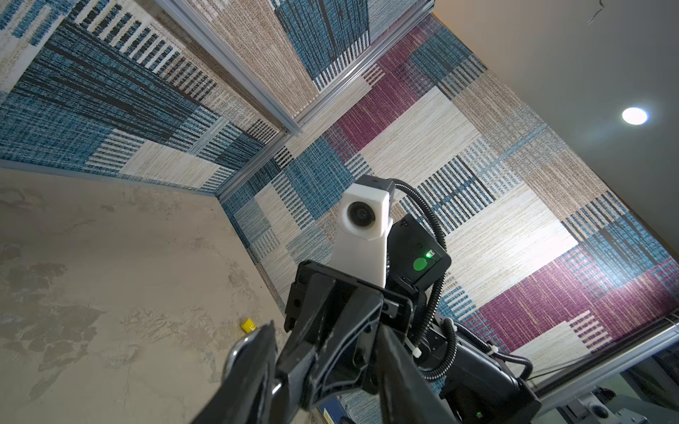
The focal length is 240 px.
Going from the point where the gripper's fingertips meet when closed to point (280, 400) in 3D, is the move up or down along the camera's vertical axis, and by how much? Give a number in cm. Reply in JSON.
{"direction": "down", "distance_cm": 3.0}

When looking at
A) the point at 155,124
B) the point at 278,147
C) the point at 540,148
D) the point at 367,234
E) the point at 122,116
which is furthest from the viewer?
the point at 278,147

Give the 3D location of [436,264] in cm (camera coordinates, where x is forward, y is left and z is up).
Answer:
(25.0, -11.6, -5.9)

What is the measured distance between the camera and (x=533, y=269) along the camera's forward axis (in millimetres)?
653

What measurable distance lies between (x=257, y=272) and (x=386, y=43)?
82.2cm

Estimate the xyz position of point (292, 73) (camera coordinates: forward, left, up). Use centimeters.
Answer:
(66.5, 9.2, 34.4)

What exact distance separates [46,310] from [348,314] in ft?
1.440

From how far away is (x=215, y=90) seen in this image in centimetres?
57.1

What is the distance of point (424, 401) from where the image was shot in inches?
2.50

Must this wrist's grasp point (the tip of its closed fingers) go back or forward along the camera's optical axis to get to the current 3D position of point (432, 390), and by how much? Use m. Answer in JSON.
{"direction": "back", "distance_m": 0.027}

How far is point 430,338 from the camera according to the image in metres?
0.285

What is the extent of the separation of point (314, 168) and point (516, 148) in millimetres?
604

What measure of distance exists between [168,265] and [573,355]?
1042 millimetres

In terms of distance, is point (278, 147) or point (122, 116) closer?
point (122, 116)

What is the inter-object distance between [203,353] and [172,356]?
0.211 ft

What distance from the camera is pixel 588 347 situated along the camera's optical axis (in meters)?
0.623

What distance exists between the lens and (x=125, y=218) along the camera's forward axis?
1.681 feet

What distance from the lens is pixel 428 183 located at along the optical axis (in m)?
0.729

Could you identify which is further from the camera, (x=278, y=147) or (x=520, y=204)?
(x=278, y=147)

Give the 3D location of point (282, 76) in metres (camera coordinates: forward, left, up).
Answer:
(0.654, 0.119, 0.331)

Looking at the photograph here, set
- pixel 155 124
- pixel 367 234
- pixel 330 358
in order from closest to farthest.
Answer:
pixel 330 358
pixel 367 234
pixel 155 124

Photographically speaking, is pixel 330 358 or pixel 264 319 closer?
pixel 330 358

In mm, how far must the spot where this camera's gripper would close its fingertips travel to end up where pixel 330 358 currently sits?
47

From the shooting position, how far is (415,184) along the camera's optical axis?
29.07 inches

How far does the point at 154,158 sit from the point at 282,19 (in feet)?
1.468

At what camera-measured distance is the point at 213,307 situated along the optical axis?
1.846 feet

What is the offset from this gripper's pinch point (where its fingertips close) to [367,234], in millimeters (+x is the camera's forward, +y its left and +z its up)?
(86, -32, 30)
